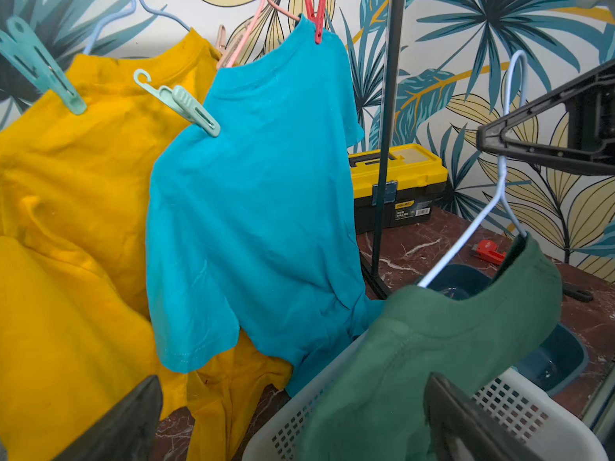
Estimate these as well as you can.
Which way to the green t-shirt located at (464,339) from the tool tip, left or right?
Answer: From what I can see, right.
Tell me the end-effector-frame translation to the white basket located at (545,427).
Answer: It's 31.6 cm right, 26.2 cm down and 12.9 cm forward.
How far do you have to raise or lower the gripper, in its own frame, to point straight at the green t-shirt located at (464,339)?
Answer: It's 5.2 cm down in the gripper's frame.
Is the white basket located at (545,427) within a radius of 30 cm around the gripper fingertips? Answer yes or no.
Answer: no
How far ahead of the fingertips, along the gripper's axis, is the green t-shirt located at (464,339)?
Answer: Roughly 6.8 cm.
